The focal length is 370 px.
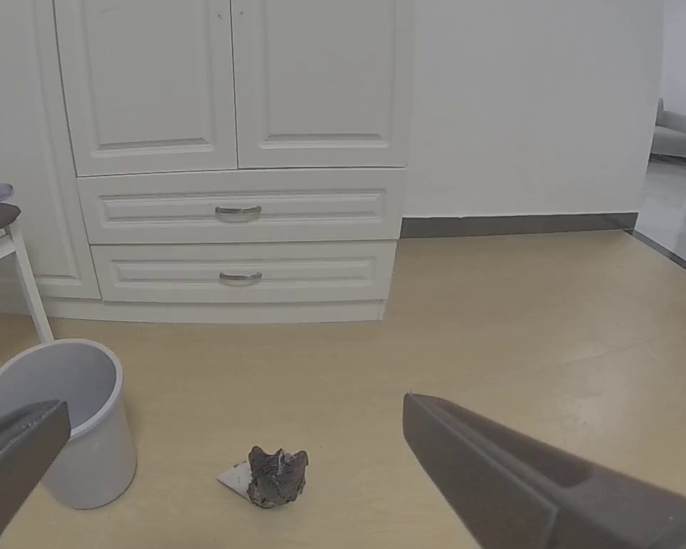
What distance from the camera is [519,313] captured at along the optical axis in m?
1.189

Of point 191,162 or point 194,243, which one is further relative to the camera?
point 194,243

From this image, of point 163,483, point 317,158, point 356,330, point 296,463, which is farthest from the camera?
point 356,330

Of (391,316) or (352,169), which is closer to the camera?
(352,169)

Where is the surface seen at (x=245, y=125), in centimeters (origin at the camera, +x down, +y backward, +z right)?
(-32.1, -73.2, -19.9)

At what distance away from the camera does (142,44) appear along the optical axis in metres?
0.588

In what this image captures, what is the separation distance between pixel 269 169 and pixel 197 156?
0.167m

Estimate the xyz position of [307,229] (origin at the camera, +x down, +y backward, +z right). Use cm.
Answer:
(-10.7, -88.4, -8.3)

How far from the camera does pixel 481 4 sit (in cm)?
118.6

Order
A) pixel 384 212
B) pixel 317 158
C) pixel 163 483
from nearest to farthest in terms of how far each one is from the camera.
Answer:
1. pixel 163 483
2. pixel 317 158
3. pixel 384 212

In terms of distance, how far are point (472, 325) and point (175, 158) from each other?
0.934m

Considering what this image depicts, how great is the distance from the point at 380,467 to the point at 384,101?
742mm

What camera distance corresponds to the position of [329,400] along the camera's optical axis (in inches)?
32.16

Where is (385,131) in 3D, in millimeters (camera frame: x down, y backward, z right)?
(-316, -808, 107)

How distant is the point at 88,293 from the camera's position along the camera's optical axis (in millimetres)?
852

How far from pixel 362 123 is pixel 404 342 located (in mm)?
573

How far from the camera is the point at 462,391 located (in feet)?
2.896

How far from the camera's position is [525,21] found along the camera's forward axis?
1.246 m

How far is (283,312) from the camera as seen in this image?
3.302ft

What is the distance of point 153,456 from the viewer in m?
0.612

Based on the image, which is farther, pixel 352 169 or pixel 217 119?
pixel 352 169

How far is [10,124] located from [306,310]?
915 millimetres

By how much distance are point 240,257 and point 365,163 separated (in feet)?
1.240
